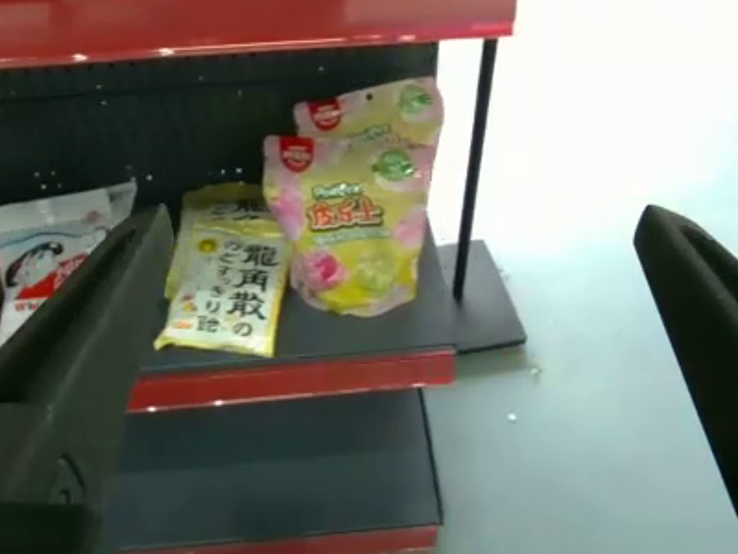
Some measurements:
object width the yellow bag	118 mm.
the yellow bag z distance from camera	710 mm.
